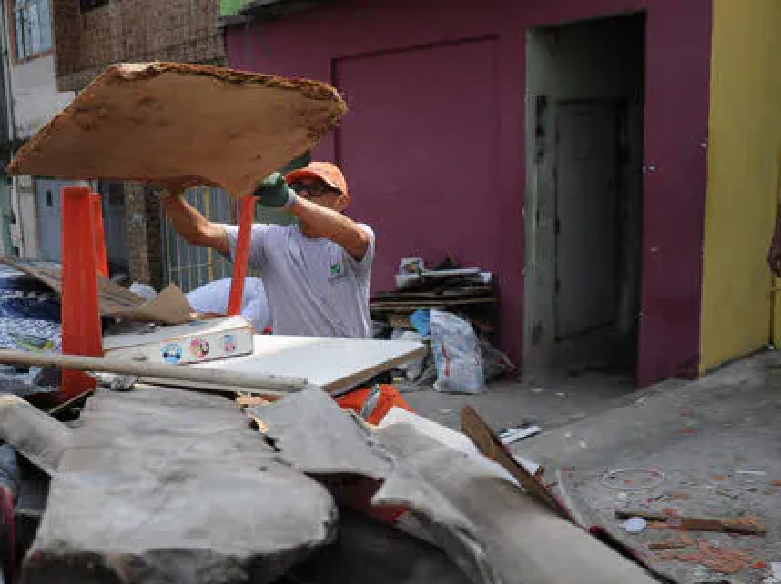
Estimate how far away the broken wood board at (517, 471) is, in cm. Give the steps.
Edge pixels: (462, 408), (574, 522)
Physical span: about 30.9 cm
Span in pixels = sqrt((574 - 462)^2 + (522 - 408)^2) = 160 px
Focal length: about 860 px
Depth = focal length * physical span / span in pixels = 860 * 30.9 / 160 = 166.1 cm
